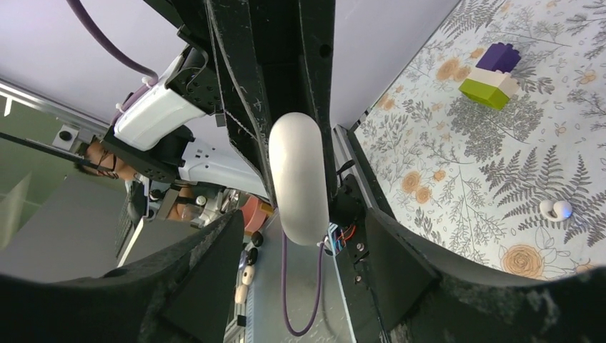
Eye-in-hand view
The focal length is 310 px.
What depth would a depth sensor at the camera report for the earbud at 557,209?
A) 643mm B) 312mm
B
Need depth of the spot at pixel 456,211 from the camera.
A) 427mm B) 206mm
A
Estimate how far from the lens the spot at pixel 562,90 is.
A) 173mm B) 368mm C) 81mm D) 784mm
B
